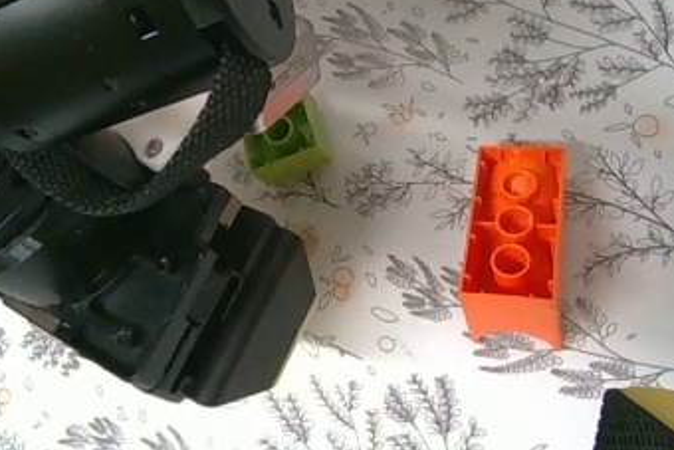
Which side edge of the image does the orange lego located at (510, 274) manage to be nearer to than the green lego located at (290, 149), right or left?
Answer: right
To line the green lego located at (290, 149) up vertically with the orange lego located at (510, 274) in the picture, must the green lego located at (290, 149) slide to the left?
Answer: no
